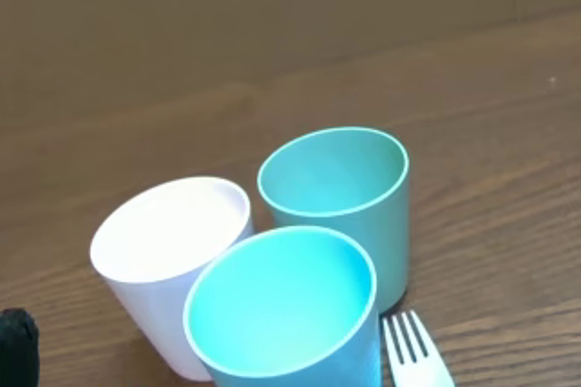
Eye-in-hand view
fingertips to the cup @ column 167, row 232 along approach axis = 18 cm
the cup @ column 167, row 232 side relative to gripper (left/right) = left
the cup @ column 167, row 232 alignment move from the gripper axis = left: 8 cm, then down: 11 cm
